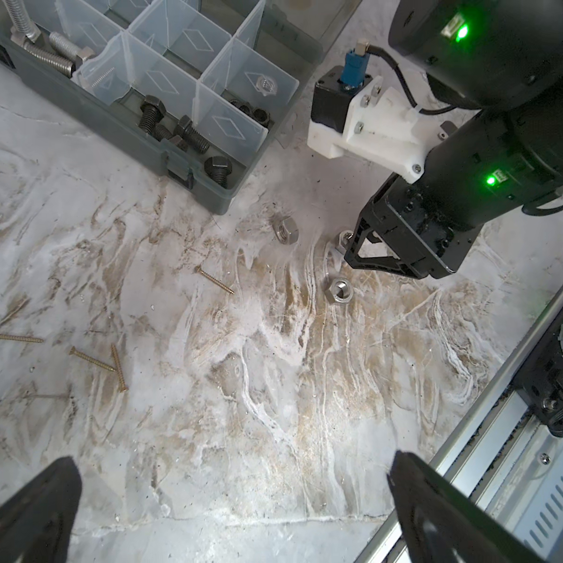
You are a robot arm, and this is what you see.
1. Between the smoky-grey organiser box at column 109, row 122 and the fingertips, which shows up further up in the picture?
the smoky-grey organiser box at column 109, row 122
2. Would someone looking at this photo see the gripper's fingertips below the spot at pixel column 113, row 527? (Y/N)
N
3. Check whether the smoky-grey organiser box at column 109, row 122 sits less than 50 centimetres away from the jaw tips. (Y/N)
Y
